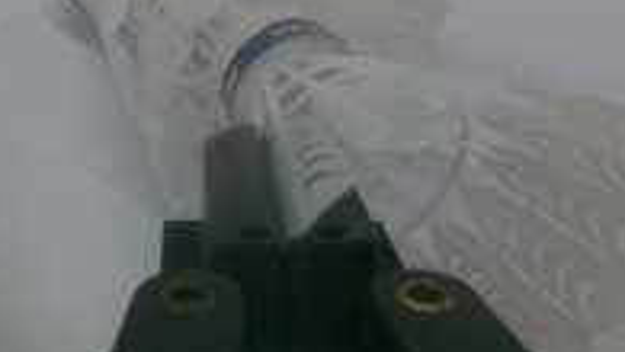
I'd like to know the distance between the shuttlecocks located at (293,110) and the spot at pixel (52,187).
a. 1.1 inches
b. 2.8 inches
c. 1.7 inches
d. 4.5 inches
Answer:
b
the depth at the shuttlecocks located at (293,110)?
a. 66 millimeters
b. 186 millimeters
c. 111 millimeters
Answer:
c
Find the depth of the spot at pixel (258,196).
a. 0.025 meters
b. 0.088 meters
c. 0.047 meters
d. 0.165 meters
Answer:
b
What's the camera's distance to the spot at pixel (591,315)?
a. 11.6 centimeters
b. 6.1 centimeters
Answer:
a
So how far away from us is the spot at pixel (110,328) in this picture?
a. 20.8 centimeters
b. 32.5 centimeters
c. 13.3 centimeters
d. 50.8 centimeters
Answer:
c
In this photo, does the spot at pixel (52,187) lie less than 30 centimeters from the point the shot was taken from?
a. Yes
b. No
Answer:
a
